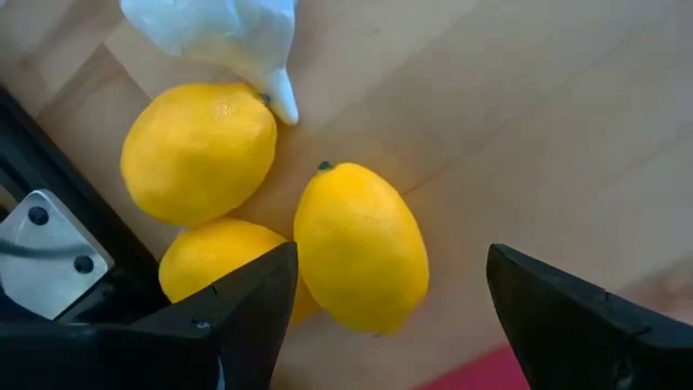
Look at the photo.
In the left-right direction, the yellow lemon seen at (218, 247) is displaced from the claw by 0.06 metres left.
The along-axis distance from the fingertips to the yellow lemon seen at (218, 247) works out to 0.03 metres.
